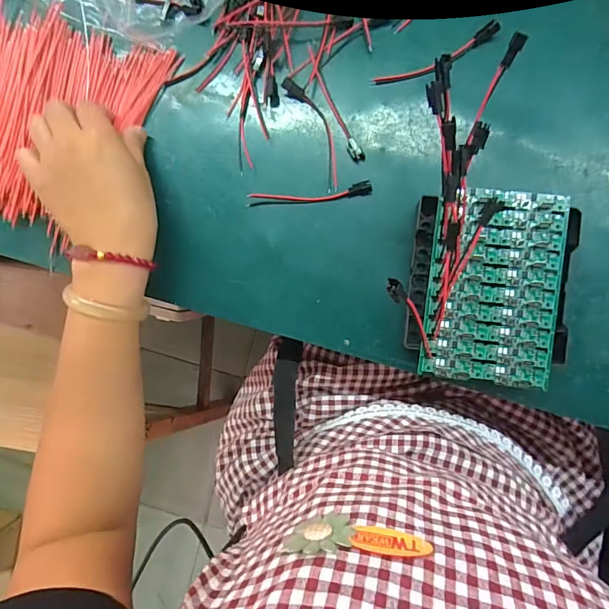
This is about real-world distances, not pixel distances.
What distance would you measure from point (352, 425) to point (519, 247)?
0.673 feet

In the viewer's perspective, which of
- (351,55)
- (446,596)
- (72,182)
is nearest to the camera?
(446,596)

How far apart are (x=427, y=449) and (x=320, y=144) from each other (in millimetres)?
266

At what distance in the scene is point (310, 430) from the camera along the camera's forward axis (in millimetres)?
426

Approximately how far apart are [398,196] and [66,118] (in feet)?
0.836

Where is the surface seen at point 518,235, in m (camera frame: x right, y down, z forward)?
(0.155, -0.050, 0.315)

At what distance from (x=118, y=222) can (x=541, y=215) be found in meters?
0.301

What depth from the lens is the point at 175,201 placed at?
365 mm

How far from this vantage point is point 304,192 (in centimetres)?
35.6

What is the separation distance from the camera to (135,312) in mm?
329

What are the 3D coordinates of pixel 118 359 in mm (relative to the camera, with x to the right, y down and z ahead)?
(-140, 42, 327)

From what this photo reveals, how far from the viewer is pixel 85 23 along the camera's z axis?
1.182 ft

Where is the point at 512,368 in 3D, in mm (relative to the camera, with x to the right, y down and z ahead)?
(150, 46, 314)

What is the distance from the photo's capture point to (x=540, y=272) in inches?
12.36

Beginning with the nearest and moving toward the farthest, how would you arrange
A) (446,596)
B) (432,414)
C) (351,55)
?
(446,596), (351,55), (432,414)

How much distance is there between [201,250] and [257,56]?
6.45 inches

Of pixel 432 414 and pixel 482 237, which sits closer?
pixel 482 237

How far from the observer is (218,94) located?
0.363 meters

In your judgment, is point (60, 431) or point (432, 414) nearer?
point (60, 431)

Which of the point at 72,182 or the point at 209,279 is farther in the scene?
the point at 209,279

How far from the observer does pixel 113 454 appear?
0.326m

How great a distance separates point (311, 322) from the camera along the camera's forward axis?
355mm

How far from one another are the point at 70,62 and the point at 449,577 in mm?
453
